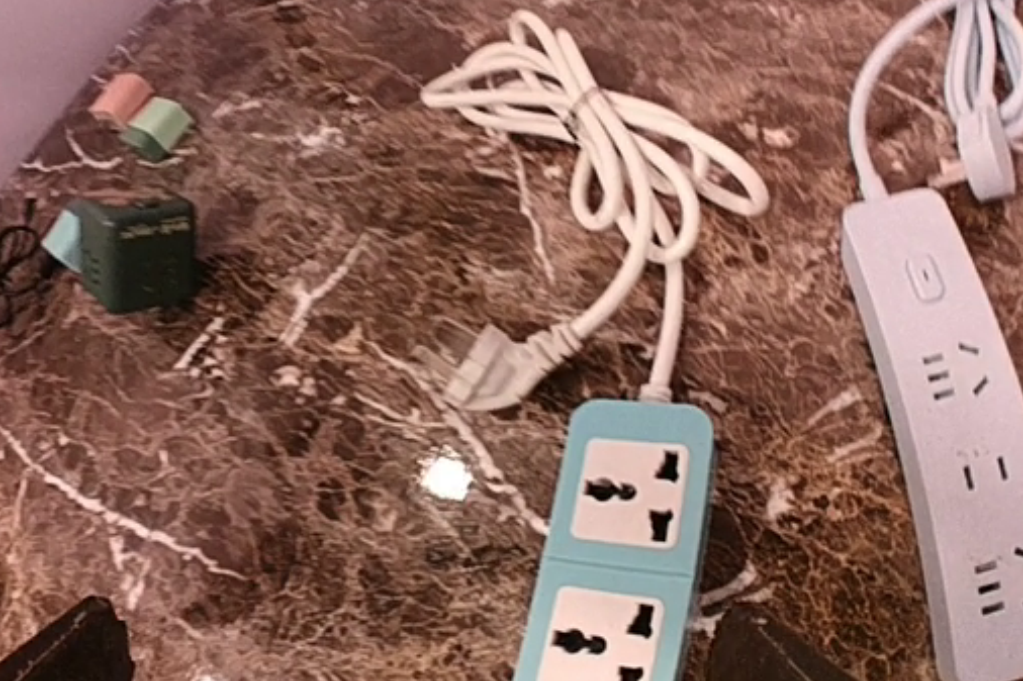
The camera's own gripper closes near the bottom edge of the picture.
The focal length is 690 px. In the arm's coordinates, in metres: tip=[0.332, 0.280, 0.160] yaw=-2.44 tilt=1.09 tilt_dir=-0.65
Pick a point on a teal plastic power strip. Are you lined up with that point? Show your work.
Teal plastic power strip: pixel (597, 675)
Spot straight below the gripper: (580, 677)
Gap right in the image ≈ 0.006 m
Gap up in the image ≈ -0.001 m
Image right, in the arm's axes = (cos(yaw), sin(yaw)) = (cos(-2.44), sin(-2.44)) = (-0.764, -0.645)
Image up, in the arm's axes = (-sin(yaw), cos(yaw)) = (0.645, -0.764)
Move = gap right · image right + gap up · image up = 0.006 · (-0.764, -0.645) + (-0.001) · (0.645, -0.764) = (-0.005, -0.003) m
Goal = tip + move = (0.332, 0.280) + (-0.005, -0.003) = (0.327, 0.277) m
Length of the move = √((-0.005)² + (-0.003)²) = 0.006 m
Lined up (within 0.02 m)? 0.006 < 0.02, so yes
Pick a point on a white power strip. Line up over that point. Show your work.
White power strip: pixel (953, 439)
Spot straight below the gripper: (580, 677)
Gap right in the image ≈ 0.129 m
Gap up in the image ≈ 0.048 m
Image right, in the arm's axes = (cos(yaw), sin(yaw)) = (cos(-2.44), sin(-2.44)) = (-0.764, -0.645)
Image up, in the arm's axes = (-sin(yaw), cos(yaw)) = (0.645, -0.764)
Move = gap right · image right + gap up · image up = 0.129 · (-0.764, -0.645) + 0.048 · (0.645, -0.764) = (-0.068, -0.120) m
Goal = tip + move = (0.332, 0.280) + (-0.068, -0.120) = (0.264, 0.160) m
Length of the move = √((-0.068)² + (-0.120)²) = 0.138 m
Already lined up (within 0.02 m)? 0.138 ≥ 0.02, so no
